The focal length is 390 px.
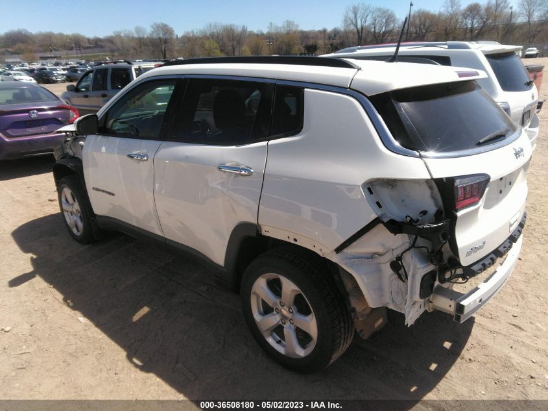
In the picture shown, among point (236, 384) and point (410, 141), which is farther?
point (236, 384)

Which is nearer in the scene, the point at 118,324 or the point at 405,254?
the point at 405,254

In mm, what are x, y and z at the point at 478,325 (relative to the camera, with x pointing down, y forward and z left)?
(924, 2973, -1574)

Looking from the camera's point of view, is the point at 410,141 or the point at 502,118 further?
the point at 502,118

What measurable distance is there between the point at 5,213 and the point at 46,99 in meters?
3.29

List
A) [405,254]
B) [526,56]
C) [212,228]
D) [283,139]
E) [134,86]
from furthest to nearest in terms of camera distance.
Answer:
[526,56], [134,86], [212,228], [283,139], [405,254]

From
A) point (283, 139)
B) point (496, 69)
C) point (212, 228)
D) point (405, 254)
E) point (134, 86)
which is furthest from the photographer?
point (496, 69)

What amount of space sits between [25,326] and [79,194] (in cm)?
152

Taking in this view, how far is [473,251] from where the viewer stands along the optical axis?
81.6 inches

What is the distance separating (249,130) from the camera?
8.48ft

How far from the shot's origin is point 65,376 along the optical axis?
8.68 ft

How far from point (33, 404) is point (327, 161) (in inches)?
93.6

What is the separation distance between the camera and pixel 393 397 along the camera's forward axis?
238 cm

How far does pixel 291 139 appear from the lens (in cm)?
232

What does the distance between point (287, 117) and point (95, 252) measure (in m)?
3.08

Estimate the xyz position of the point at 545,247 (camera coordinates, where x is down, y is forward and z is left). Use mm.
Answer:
(438, 4008, -2823)

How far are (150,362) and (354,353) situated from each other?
145 cm

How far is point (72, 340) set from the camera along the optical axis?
299 centimetres

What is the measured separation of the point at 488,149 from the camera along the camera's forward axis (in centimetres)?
223

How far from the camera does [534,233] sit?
4305mm

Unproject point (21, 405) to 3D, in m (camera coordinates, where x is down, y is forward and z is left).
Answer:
(1.26, 2.43, 1.59)

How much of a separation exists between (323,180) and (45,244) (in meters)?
3.94

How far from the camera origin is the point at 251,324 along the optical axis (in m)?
2.72
